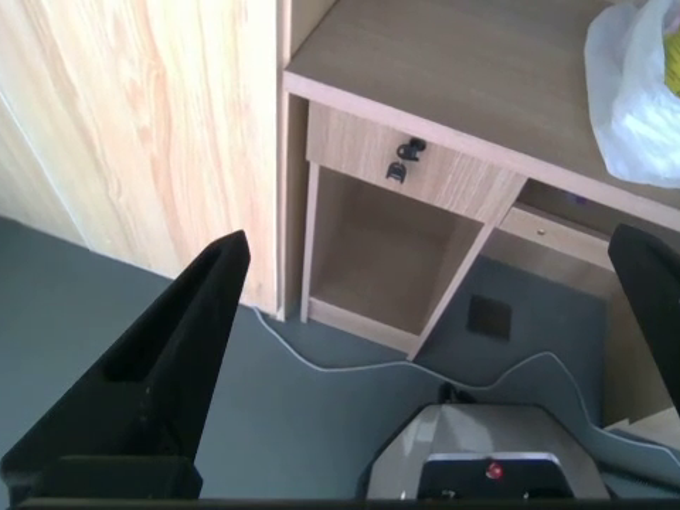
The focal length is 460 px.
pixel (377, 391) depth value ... 97 cm.
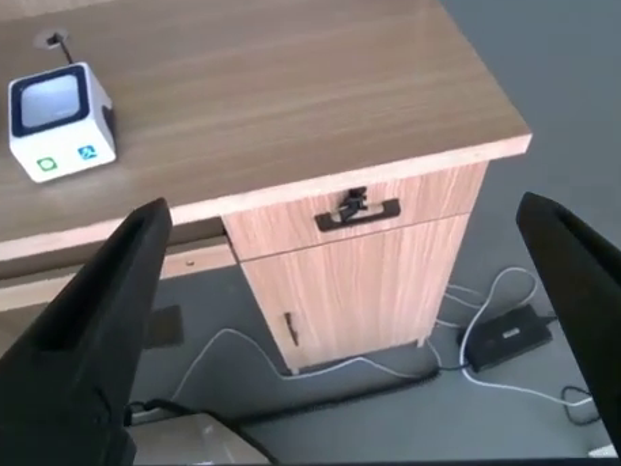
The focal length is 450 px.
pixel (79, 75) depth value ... 48 cm.
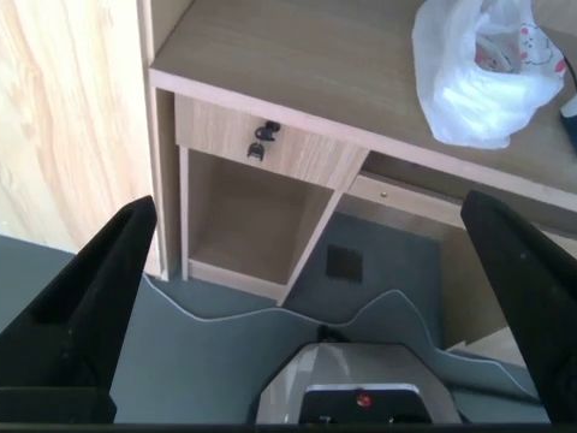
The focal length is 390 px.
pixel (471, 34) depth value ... 49 cm.
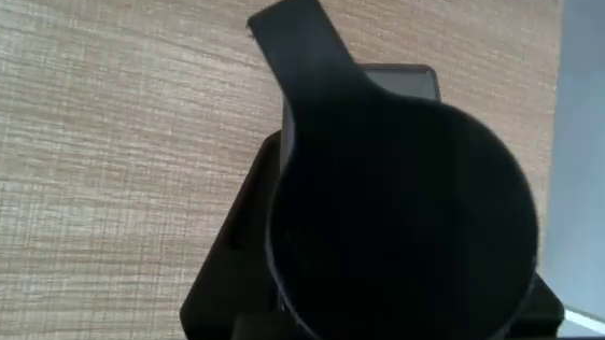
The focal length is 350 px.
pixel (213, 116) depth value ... 16 cm.
